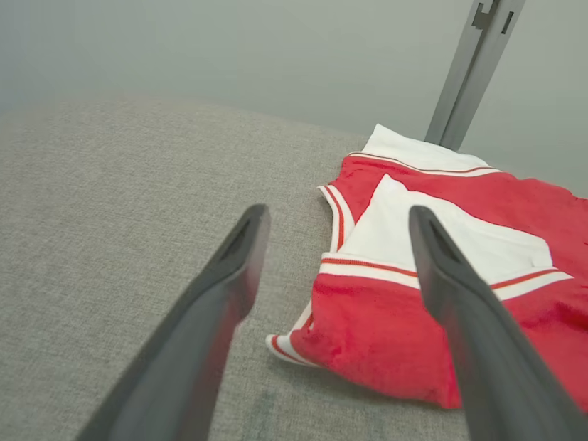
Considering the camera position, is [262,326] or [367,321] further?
[262,326]

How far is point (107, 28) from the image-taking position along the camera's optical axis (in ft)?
2.12

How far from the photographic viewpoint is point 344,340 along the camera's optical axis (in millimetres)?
156

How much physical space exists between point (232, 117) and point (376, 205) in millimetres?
213

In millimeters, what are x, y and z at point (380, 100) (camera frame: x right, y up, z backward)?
(164, 229, -635)

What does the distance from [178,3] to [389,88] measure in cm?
40.3

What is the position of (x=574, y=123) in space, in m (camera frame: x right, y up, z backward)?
(0.533, 0.183, -0.588)

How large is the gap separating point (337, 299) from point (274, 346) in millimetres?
37

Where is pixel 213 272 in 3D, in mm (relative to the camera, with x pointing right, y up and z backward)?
(-18, -12, -81)

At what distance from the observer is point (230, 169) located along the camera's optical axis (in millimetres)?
293

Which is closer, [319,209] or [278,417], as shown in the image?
[278,417]

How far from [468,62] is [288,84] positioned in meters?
0.33

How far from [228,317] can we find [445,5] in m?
0.63

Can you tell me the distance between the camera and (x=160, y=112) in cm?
37.3

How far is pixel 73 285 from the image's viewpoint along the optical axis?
199 mm

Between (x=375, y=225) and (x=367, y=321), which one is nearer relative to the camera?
(x=367, y=321)

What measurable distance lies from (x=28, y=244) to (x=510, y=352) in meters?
0.25

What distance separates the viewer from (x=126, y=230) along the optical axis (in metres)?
0.23

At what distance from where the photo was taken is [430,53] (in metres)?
0.57

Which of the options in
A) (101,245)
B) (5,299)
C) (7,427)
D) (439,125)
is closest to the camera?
(7,427)

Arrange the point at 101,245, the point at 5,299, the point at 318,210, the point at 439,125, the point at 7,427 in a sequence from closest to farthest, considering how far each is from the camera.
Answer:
the point at 7,427 < the point at 5,299 < the point at 101,245 < the point at 318,210 < the point at 439,125

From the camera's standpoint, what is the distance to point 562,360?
171 millimetres

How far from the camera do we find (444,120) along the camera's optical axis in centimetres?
63.8
